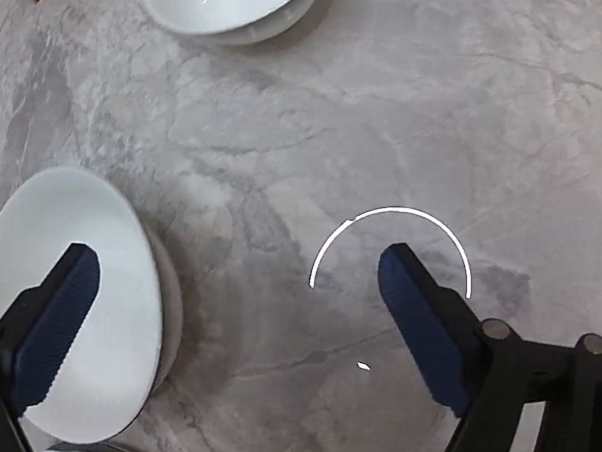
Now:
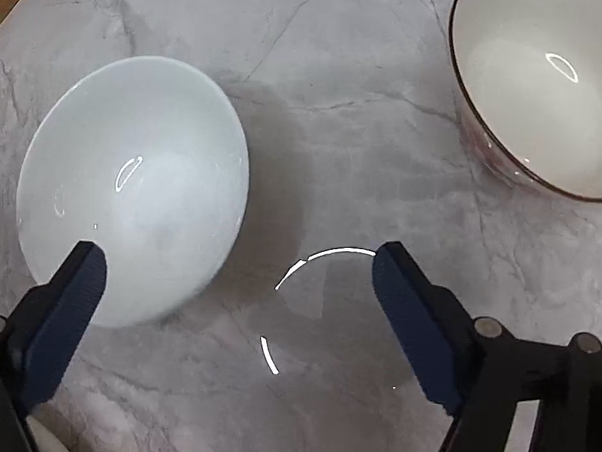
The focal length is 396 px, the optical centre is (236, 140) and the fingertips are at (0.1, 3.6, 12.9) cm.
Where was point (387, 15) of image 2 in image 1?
out of view
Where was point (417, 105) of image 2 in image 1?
out of view
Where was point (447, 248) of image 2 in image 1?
[479, 7]
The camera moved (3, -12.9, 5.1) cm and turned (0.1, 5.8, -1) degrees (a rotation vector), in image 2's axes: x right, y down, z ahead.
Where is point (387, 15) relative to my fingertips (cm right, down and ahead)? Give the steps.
Match in image 1: out of view, so can't triangulate
Depth by eye ≈ 21.4 cm
Right of the camera ≈ 8.9 cm
Down from the camera ≈ -7.4 cm
Offset = (right, down, depth) − fingertips = (8.9, -7.4, 21.4) − (0.1, 3.6, 12.9) = (8.8, -11.0, 8.5) cm
Is that point where the fingertips would close? no
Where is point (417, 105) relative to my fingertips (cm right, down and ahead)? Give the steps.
Match in image 1: out of view, so can't triangulate
Depth by eye ≈ 19.2 cm
Right of the camera ≈ 9.5 cm
Down from the camera ≈ -1.8 cm
Offset = (right, down, depth) − fingertips = (9.5, -1.8, 19.2) − (0.1, 3.6, 12.9) = (9.4, -5.4, 6.3) cm
Is that point where the fingertips would close? no
